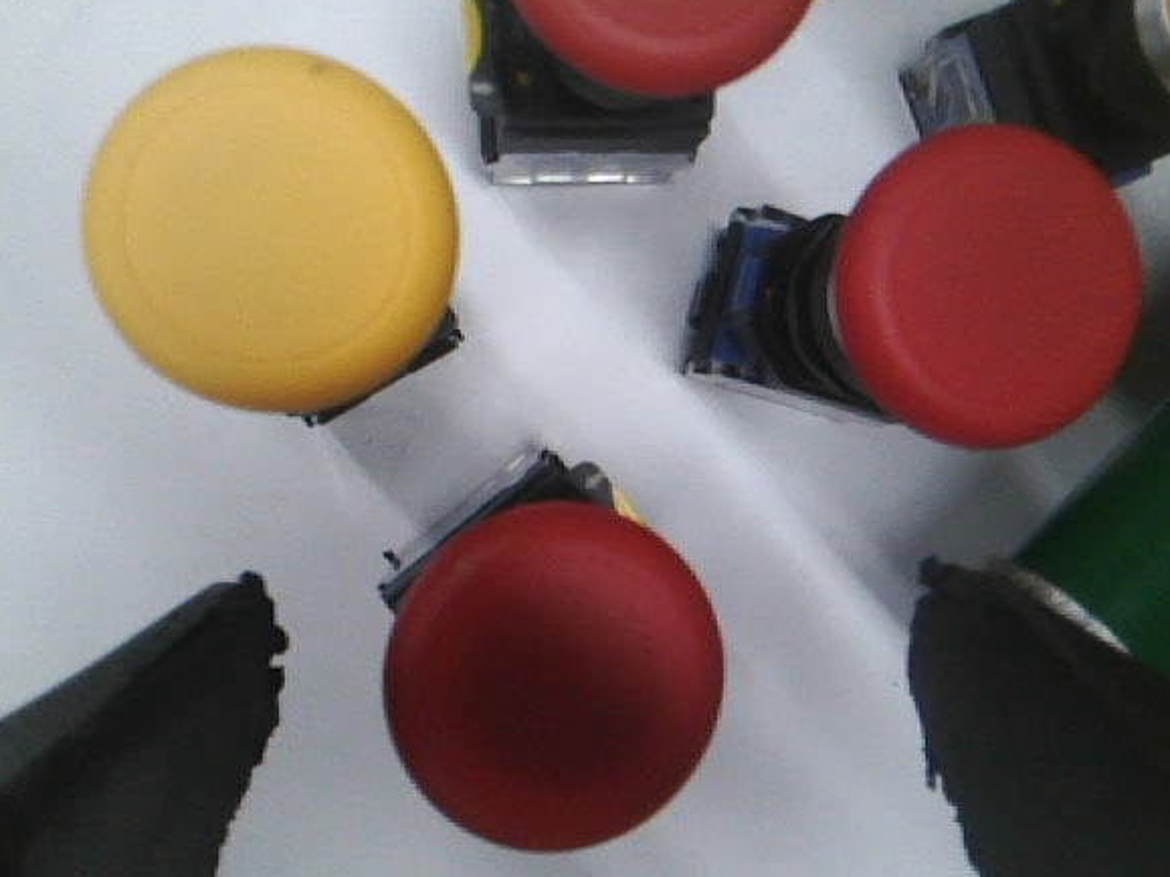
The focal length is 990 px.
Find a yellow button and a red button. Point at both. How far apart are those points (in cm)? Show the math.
Yellow button: at (271, 215), depth ≈ 10.3 cm
Red button: at (554, 659), depth ≈ 10.8 cm
Offset in the image plane ≈ 5.5 cm
Depth offset = 10.8 - 10.3 = 0.5 cm
Total distance = sqrt(offset in the image plane^2 + depth offset^2) = sqrt(5.5^2 + 0.5^2) = 5.5 cm
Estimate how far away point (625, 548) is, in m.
0.11
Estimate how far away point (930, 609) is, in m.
0.11
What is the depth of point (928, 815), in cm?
19.7
